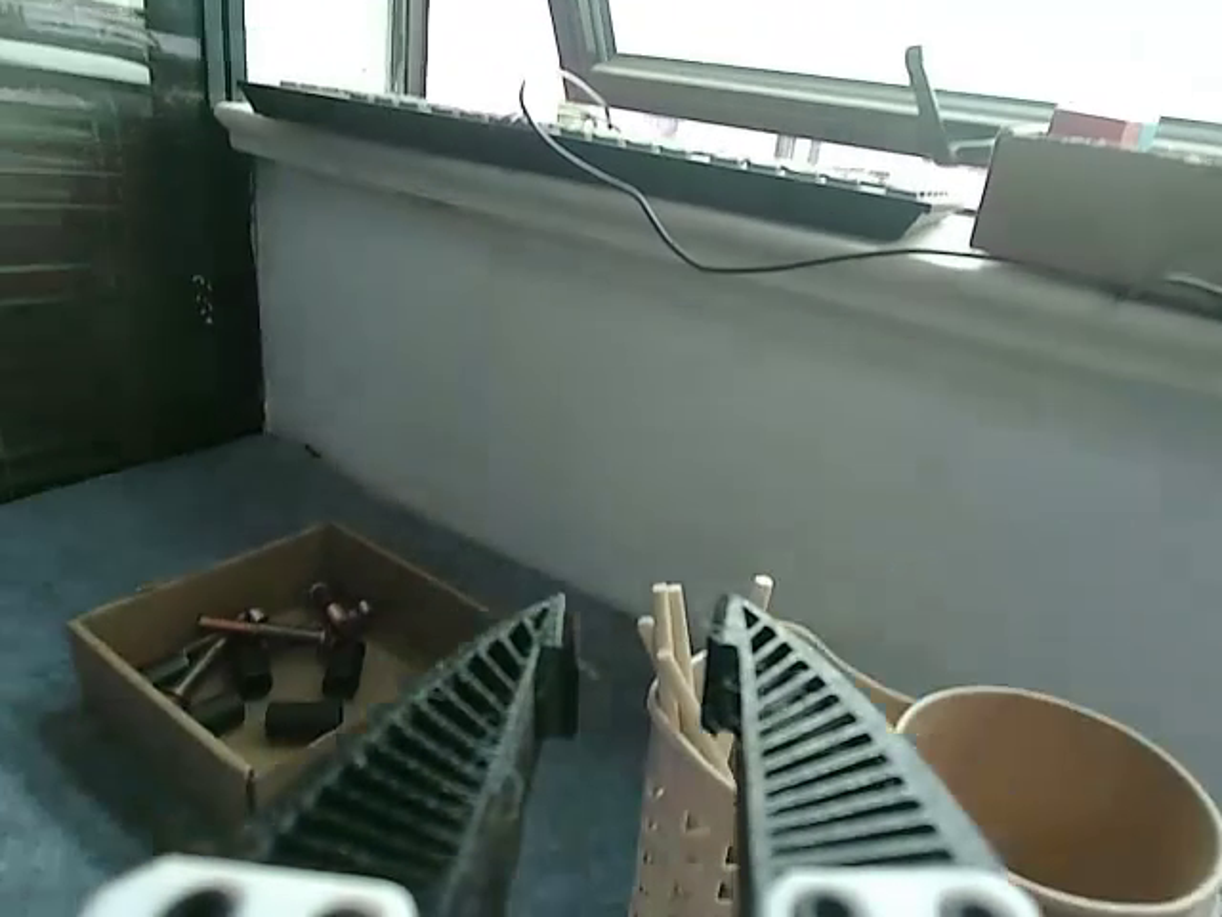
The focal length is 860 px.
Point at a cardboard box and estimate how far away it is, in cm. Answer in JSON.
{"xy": [235, 772], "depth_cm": 34.7}
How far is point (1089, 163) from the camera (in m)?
0.33
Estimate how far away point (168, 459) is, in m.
0.69
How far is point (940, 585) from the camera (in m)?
0.45
